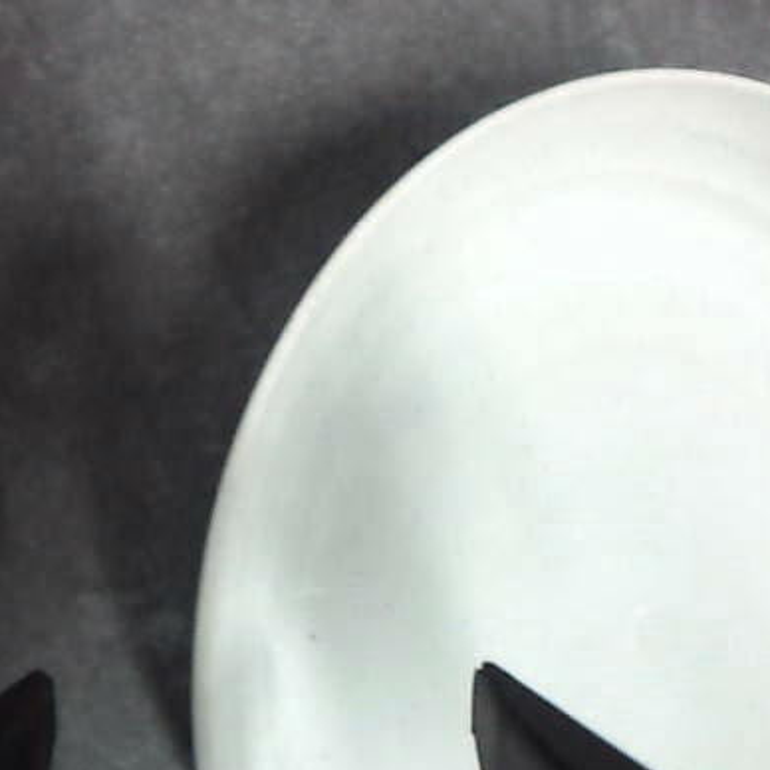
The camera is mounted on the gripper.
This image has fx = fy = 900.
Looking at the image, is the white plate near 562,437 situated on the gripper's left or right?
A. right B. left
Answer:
A
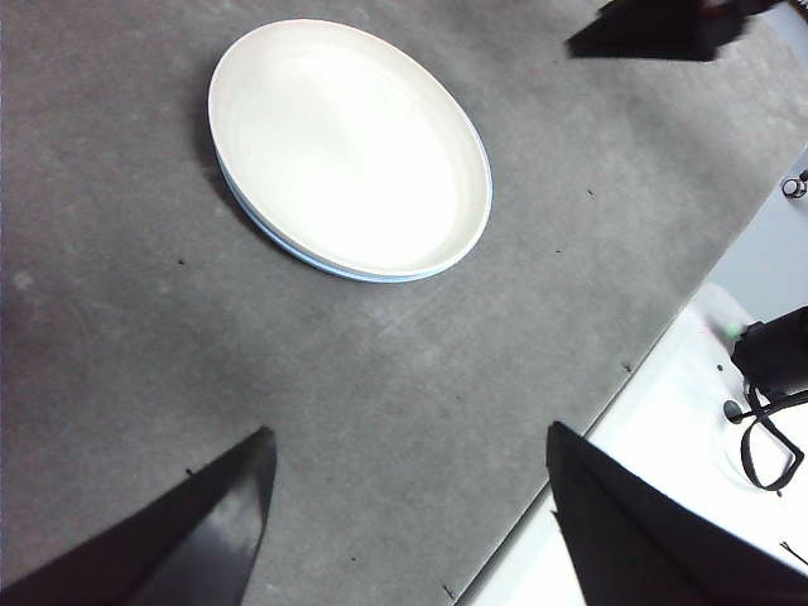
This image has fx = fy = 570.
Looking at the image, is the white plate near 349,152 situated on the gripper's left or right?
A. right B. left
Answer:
B
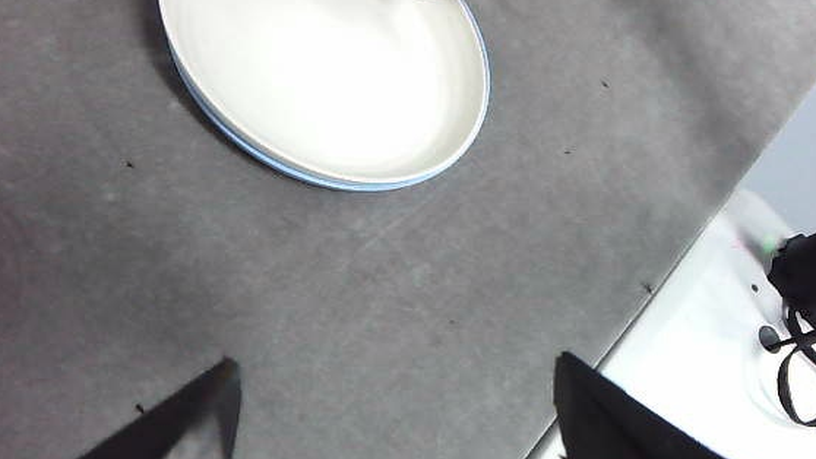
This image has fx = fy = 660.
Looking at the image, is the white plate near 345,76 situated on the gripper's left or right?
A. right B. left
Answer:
B
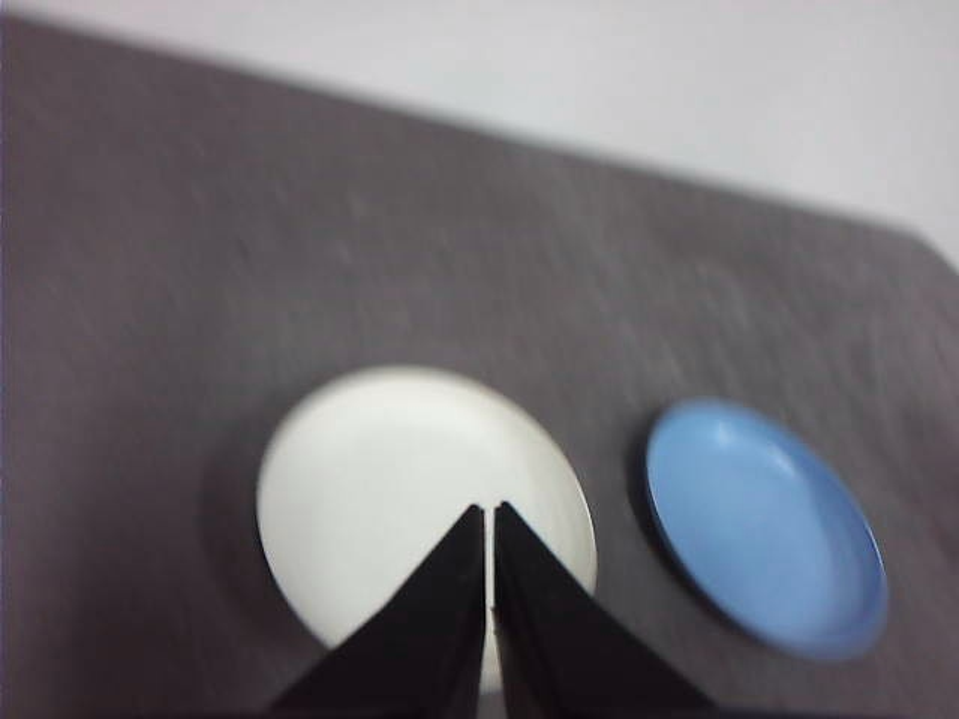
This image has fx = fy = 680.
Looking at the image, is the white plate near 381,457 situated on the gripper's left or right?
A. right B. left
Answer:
B
